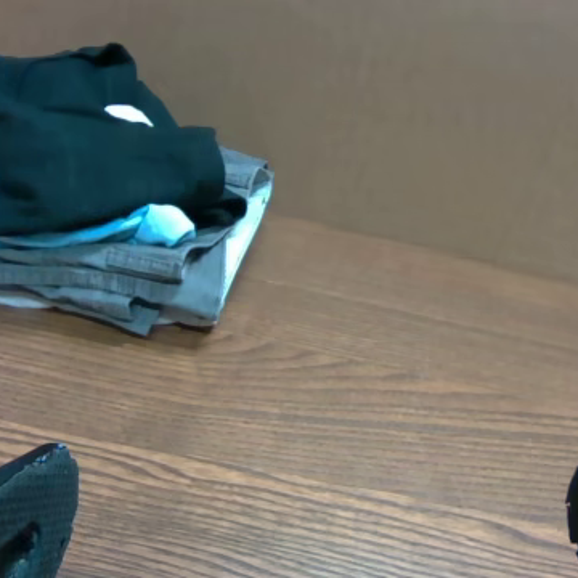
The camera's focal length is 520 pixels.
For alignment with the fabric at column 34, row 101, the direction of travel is left.
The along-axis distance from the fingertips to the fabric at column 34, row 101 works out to 320 mm.
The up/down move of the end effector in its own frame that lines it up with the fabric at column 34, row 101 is 30 mm up.
